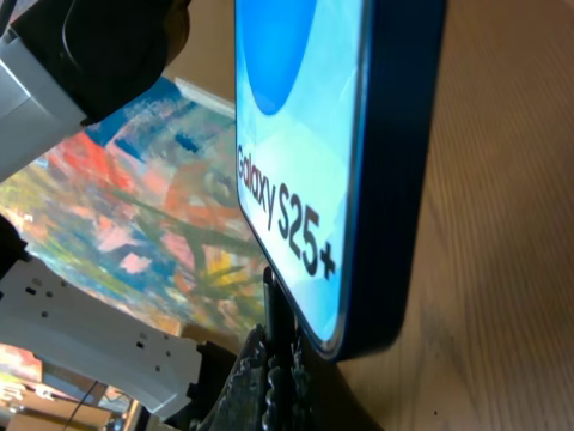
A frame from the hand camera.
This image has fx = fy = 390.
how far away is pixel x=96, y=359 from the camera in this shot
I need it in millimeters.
It's 335 mm away.

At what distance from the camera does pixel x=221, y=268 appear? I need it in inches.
51.6 in from the camera.

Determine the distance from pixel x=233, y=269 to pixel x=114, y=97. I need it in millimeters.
Looks like 1148 mm.

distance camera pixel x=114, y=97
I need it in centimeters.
The camera is 19.0 cm from pixel x=114, y=97.

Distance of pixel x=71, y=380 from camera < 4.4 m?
Yes

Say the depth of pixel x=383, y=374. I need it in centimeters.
Looks like 38.7 cm.

